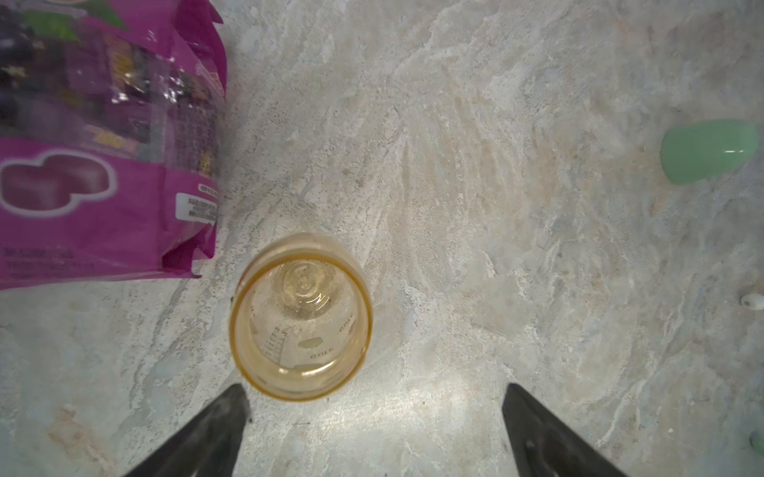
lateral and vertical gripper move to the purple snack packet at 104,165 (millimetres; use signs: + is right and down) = [-121, -63]
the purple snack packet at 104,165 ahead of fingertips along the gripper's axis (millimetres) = 58
